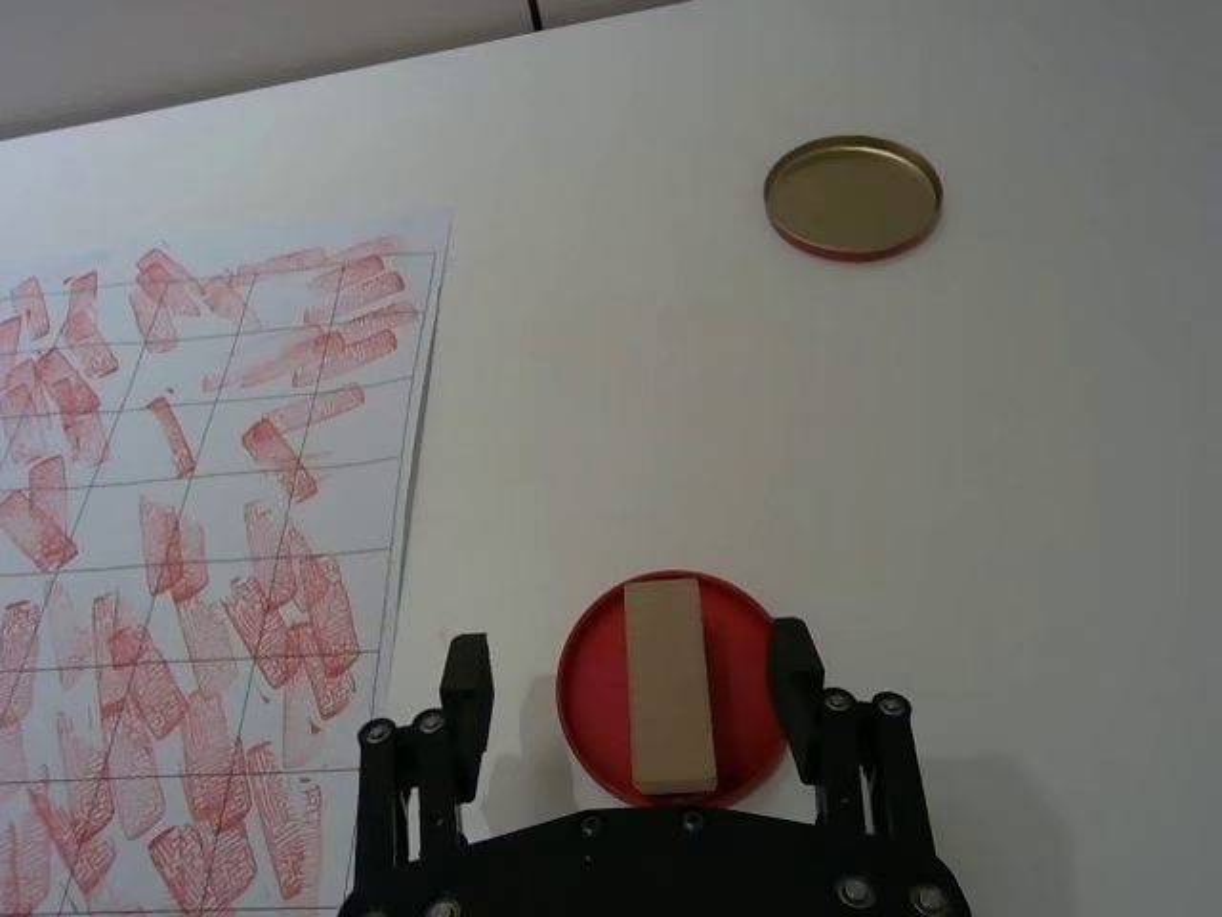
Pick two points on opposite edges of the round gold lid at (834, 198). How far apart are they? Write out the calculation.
Physical size ~ 6.6 cm
Endpoints: (764, 198), (942, 198)
Size in the image = 942 - 764 = 178 px
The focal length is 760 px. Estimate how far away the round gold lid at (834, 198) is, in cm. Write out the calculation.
Depth = focal length * physical size / size in the image = 760 * 6.6 / 178 = 28.2 cm
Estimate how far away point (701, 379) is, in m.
0.257
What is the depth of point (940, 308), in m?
0.261
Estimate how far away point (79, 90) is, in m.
0.379
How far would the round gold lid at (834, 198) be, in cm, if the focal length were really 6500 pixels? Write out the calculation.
Depth = focal length * physical size / size in the image = 6500 * 6.6 / 178 = 241.0 cm
